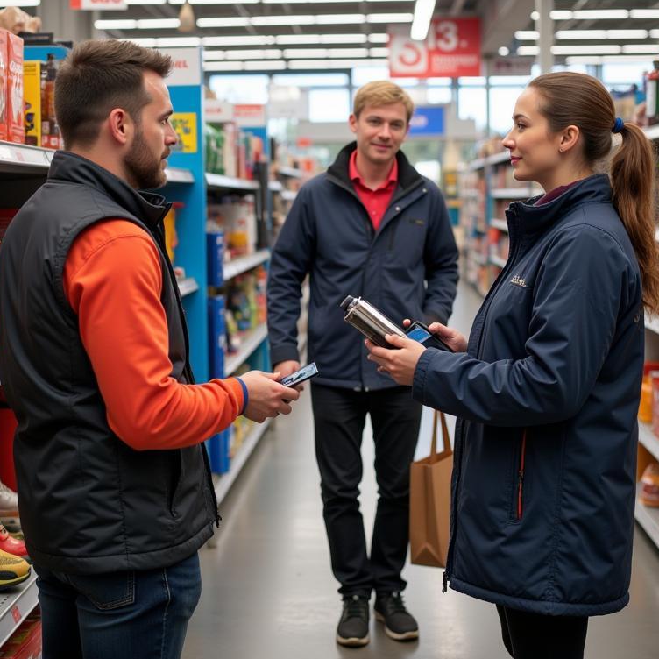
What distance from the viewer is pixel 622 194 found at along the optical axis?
196 centimetres

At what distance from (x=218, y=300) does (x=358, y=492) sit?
174 centimetres

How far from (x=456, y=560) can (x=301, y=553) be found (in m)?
2.46

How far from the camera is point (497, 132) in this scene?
19716 mm

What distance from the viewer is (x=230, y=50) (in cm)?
2145

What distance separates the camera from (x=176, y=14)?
1906cm

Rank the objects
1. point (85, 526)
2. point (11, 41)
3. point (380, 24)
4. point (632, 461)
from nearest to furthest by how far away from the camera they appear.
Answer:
point (85, 526), point (632, 461), point (11, 41), point (380, 24)

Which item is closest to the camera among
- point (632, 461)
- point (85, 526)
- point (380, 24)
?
point (85, 526)

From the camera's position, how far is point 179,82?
458cm

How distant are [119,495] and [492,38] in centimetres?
1664

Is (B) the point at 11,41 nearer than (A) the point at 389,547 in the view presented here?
Yes

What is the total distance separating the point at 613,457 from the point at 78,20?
1085cm

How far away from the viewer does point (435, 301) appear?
346 centimetres

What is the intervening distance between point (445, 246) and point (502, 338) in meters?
1.57

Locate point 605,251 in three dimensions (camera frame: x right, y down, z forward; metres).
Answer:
(0.52, -0.15, 1.80)

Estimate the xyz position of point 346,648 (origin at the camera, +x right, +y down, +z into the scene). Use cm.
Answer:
(6, 112, 338)

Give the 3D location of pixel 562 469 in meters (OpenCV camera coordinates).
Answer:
(0.45, 0.27, 1.88)

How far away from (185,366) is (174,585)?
1.33ft

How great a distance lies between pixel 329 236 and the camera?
133 inches

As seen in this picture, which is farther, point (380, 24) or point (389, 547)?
point (380, 24)

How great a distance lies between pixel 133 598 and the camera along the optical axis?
1.70 metres

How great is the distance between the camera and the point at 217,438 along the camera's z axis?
196 inches

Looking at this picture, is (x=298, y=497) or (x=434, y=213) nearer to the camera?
(x=434, y=213)
